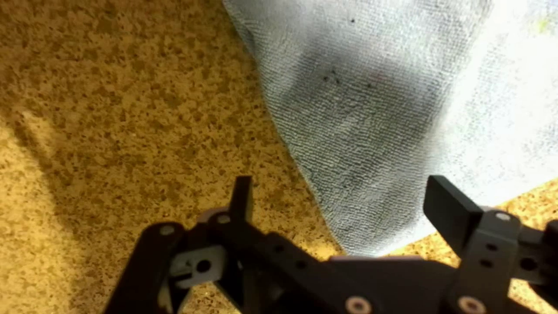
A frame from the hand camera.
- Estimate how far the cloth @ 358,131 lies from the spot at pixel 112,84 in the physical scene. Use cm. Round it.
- 17 cm
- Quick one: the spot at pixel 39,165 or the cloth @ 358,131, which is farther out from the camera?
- the spot at pixel 39,165
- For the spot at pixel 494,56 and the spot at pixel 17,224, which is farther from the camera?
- the spot at pixel 17,224
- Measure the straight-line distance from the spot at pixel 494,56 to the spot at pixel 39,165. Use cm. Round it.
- 30 cm
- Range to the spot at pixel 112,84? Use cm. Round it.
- 22 cm
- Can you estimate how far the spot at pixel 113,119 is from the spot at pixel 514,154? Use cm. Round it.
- 26 cm
